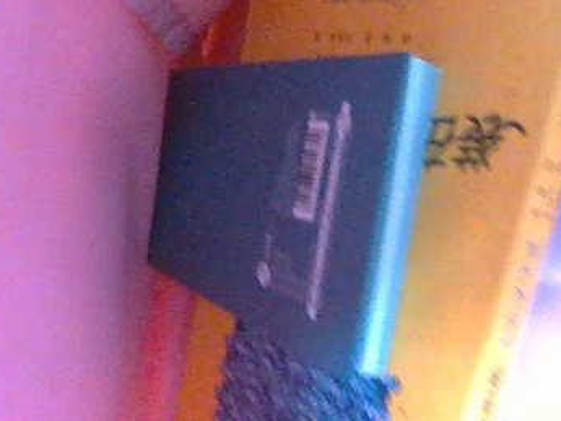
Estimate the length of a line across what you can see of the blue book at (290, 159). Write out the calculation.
Real size ~ 8.8 cm
Edge pixels: (260, 330), (308, 61)
Size in the image = sqrt((308 - 260)**2 + (330 - 61)**2) = 273 px
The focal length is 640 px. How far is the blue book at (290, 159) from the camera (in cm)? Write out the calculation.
Depth = focal length * real size / size in the image = 640 * 8.8 / 273 = 20.6 cm
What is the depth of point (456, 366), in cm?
16.8
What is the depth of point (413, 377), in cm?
17.9
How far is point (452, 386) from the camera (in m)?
0.169
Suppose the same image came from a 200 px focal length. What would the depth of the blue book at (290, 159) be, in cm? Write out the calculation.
Depth = focal length * real size / size in the image = 200 * 8.8 / 273 = 6.4 cm
